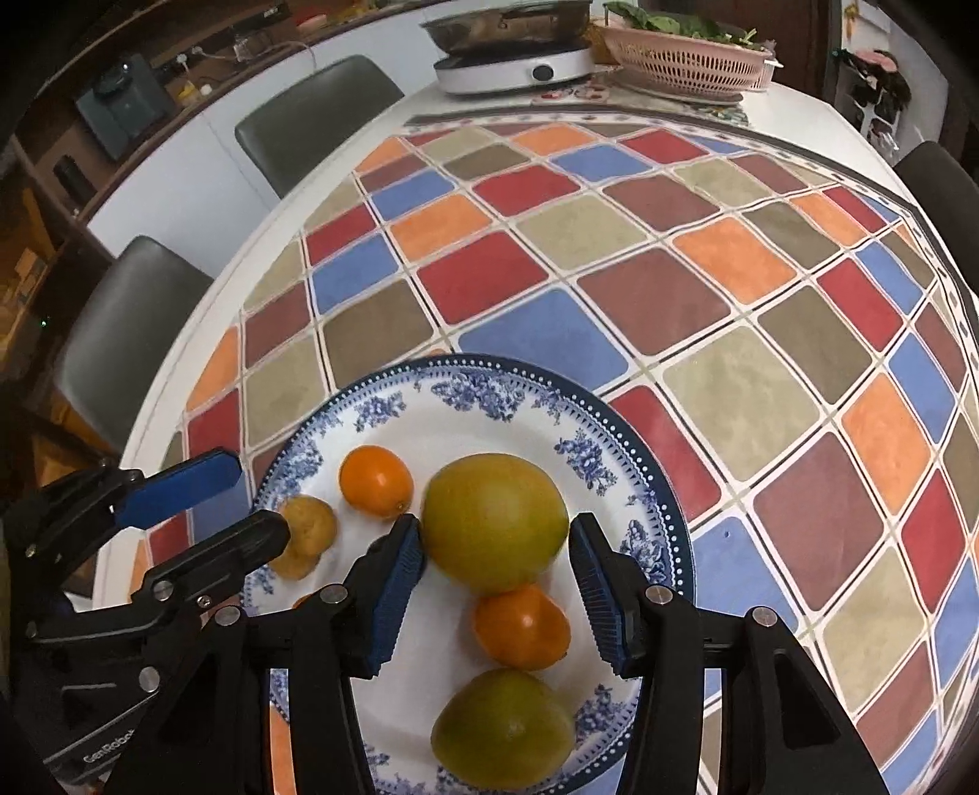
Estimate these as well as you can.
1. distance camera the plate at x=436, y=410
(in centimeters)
18.0
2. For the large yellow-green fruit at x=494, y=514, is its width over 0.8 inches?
yep
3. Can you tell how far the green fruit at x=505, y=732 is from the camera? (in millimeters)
83
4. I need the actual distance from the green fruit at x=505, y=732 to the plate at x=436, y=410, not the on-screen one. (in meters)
0.141
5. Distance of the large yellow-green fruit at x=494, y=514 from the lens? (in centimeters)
10.4
